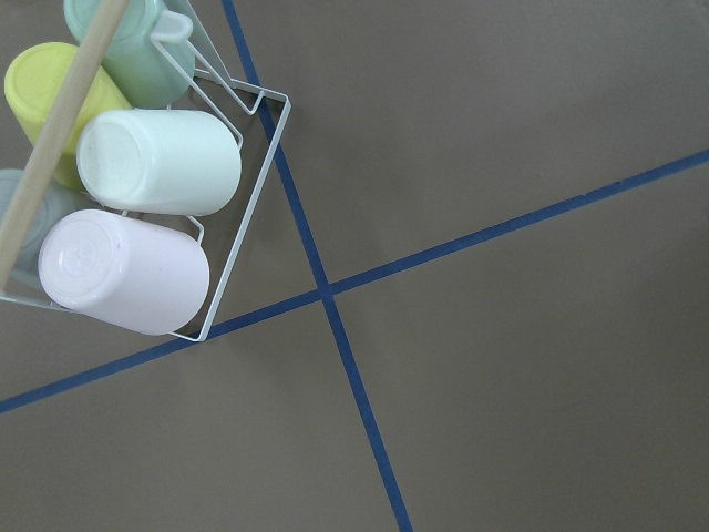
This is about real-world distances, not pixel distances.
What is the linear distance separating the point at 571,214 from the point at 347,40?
253mm

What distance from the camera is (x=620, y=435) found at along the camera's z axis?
405 millimetres

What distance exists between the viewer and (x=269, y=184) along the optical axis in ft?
1.496

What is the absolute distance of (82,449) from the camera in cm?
42.9

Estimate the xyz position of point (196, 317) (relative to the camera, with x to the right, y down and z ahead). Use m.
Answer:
(-0.135, 0.041, 0.439)

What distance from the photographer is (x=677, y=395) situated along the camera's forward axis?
40.7 cm

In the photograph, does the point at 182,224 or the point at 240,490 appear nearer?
the point at 240,490

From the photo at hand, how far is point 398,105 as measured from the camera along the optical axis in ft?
1.510

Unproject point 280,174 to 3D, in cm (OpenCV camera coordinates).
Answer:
(-6.6, -8.4, 45.7)

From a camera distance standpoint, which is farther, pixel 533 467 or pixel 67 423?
pixel 67 423

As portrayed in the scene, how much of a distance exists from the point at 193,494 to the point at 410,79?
1.313 ft

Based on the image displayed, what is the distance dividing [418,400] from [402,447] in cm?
3.9

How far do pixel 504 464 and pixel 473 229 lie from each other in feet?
0.628

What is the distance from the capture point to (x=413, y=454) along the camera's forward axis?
16.24 inches

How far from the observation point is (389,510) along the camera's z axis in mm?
407

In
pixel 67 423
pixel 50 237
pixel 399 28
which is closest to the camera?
pixel 50 237

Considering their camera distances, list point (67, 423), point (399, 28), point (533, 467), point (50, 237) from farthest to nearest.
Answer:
point (399, 28), point (67, 423), point (533, 467), point (50, 237)

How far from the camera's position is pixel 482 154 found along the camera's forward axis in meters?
0.448

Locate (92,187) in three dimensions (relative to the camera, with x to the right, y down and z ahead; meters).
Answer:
(-0.155, -0.048, 0.304)

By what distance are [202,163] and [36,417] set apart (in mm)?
281

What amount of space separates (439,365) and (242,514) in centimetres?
19.9

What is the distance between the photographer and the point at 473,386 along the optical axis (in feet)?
1.371
